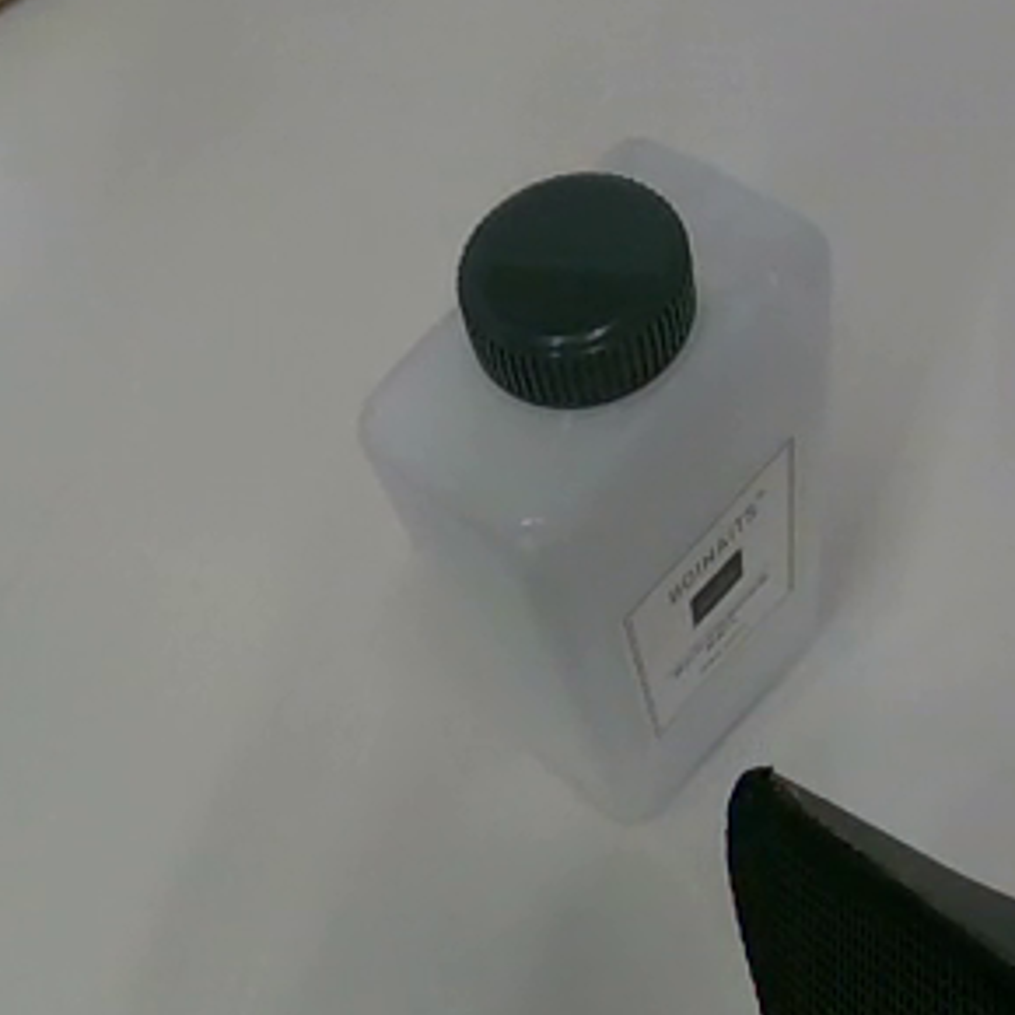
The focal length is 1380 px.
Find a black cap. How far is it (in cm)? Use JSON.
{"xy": [579, 295], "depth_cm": 20.2}
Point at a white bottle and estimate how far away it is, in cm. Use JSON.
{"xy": [593, 446], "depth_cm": 21.1}
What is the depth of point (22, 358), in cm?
46.9
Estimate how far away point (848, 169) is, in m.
0.402
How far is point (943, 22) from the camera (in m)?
0.413
